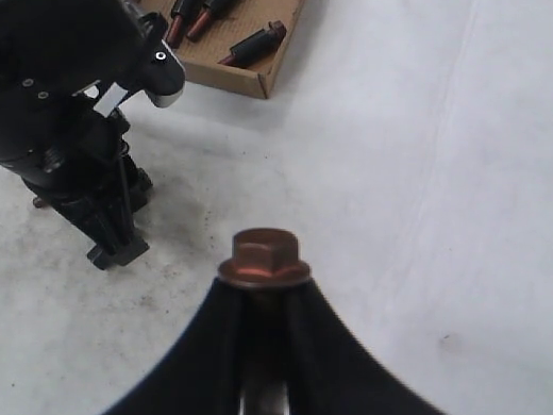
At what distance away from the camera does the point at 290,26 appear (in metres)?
0.408

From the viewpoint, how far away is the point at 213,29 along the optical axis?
0.445 m

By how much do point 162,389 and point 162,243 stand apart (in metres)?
0.331

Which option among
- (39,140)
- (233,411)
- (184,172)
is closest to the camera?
(233,411)

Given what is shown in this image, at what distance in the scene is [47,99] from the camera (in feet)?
0.777

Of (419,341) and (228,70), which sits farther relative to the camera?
(228,70)

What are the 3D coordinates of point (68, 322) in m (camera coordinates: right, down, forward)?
(-0.152, 0.084, 0.388)

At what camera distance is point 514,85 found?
400mm

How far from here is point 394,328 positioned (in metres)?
0.361

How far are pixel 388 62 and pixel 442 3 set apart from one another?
2.72 inches

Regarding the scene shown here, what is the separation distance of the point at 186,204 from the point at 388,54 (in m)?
0.203

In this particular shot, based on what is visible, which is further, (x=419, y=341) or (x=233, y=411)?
(x=419, y=341)

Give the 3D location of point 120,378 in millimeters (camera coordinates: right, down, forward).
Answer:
(-109, 118, 373)

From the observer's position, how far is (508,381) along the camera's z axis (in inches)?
13.57

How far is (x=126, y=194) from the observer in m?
0.320

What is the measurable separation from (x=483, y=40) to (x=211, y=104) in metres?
0.224

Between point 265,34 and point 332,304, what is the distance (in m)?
0.219

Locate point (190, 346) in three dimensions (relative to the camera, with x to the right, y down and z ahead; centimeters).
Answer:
(-1.4, 2.3, 8.7)

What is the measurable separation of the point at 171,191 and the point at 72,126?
14.3 centimetres

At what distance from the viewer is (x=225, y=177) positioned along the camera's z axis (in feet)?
1.336

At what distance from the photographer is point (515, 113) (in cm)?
39.4

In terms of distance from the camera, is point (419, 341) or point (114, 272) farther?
point (114, 272)

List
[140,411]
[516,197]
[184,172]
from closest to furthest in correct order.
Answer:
1. [140,411]
2. [516,197]
3. [184,172]
